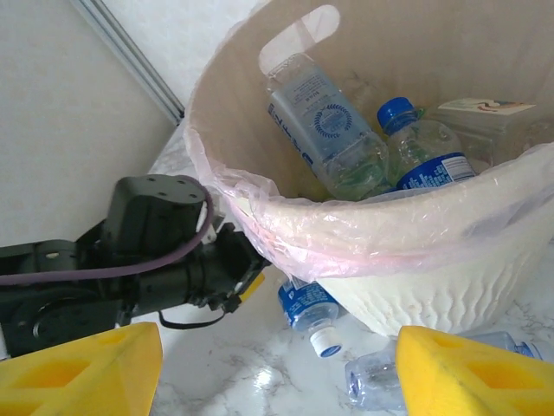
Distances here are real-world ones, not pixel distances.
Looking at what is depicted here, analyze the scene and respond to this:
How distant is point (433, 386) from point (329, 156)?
20.6cm

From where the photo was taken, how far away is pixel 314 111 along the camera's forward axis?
0.887ft

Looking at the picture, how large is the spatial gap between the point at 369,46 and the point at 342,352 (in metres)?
0.33

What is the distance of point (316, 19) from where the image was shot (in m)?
0.31

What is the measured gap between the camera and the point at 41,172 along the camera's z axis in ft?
2.15

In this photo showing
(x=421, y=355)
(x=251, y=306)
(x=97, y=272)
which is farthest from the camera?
(x=251, y=306)

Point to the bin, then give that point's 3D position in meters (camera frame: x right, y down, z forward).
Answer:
(415,261), at (0.068, 0.025, 0.166)

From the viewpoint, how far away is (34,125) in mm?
641

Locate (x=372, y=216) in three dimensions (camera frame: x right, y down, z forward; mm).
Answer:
(39, 2, 140)

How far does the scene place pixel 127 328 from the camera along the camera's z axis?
0.281ft

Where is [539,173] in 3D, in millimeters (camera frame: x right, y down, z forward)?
(100, -14, 128)

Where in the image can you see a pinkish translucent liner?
(363, 237)

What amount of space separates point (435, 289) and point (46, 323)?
263 millimetres

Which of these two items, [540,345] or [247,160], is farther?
[540,345]

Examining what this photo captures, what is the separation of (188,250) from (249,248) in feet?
0.25

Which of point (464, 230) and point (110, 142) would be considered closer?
point (464, 230)

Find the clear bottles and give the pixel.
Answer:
[325, 121]

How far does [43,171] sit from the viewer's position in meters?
0.66

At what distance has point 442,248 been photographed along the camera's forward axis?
0.16 m

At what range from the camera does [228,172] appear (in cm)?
18.1
